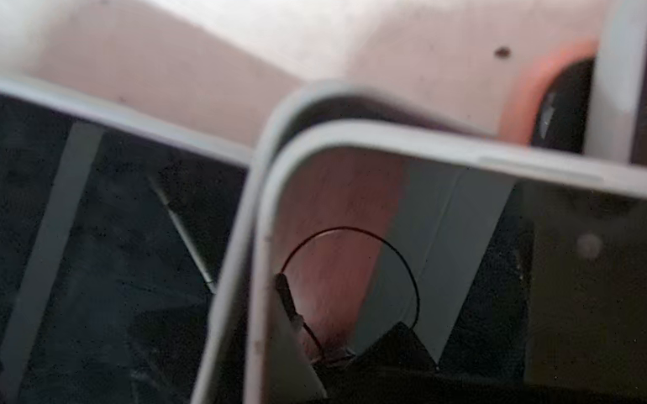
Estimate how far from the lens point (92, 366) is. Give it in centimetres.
11.1 cm
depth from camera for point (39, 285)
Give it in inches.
4.4 in
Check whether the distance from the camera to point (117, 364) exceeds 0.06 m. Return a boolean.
True
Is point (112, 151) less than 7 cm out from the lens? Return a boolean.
False
